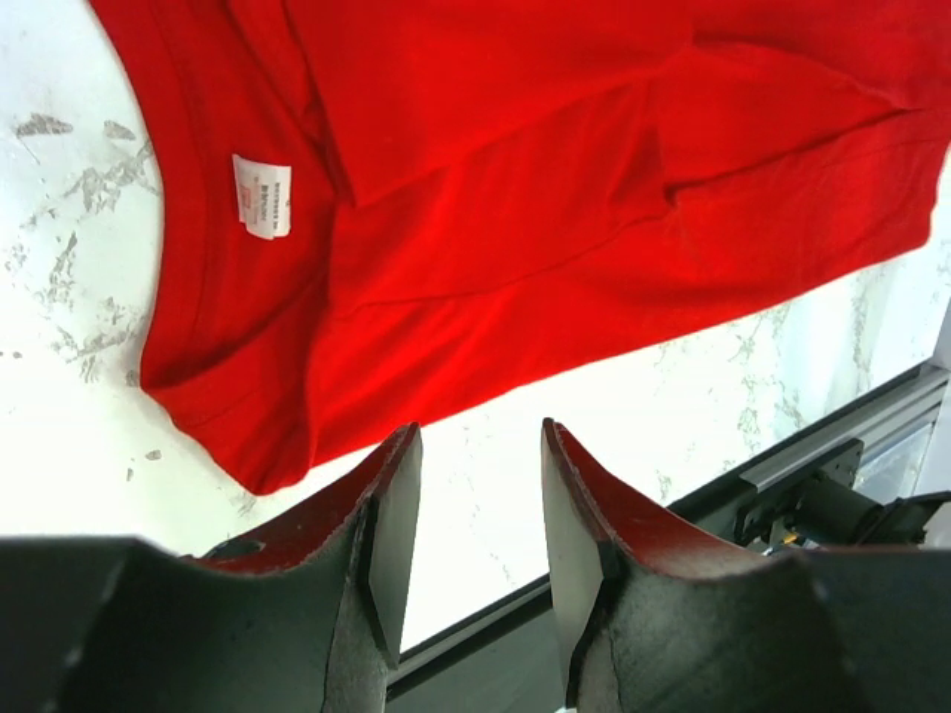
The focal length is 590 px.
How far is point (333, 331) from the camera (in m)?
0.237
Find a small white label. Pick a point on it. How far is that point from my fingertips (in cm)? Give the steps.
Where the fingertips would meet: at (477, 432), depth ≈ 14.9 cm
Small white label: at (262, 184), depth ≈ 20.4 cm
Ahead = object depth − fingertip depth = 20.4 − 14.9 = 5.5 cm
Right of the fingertips ≈ -7.6 cm
Down from the fingertips ≈ -8.0 cm
Total distance = √(ahead² + right² + down²) = √(5.5² + (-7.6)² + (-8.0)²) = 12.3 cm
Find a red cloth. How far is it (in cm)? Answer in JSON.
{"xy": [543, 186], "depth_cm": 28.3}
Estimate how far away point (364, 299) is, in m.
0.243
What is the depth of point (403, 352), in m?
0.272
